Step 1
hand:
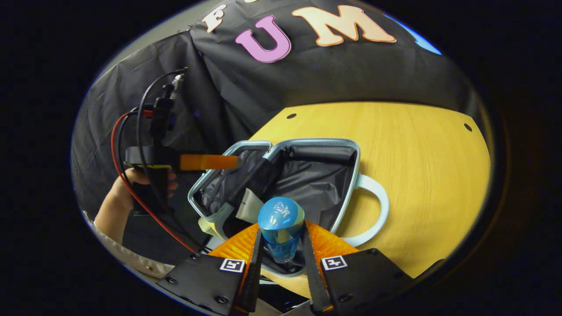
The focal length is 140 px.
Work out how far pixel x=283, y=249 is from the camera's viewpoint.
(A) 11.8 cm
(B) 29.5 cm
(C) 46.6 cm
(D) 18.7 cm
A
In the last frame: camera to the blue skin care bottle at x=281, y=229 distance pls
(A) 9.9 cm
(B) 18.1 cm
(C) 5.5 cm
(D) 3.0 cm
A
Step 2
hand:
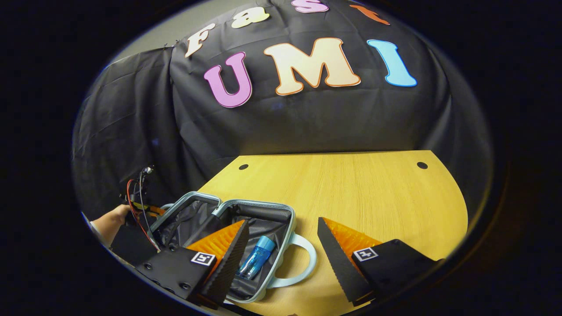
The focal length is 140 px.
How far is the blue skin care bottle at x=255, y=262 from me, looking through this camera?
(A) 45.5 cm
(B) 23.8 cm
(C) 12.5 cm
B
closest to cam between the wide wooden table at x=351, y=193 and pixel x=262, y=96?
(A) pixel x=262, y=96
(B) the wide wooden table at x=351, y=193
B
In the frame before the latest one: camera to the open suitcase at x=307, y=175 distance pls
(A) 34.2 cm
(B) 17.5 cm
A
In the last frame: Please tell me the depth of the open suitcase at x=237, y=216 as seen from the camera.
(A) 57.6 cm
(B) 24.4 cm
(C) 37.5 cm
C
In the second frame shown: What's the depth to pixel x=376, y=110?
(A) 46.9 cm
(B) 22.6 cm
A
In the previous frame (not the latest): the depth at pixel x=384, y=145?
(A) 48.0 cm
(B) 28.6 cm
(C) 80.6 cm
B
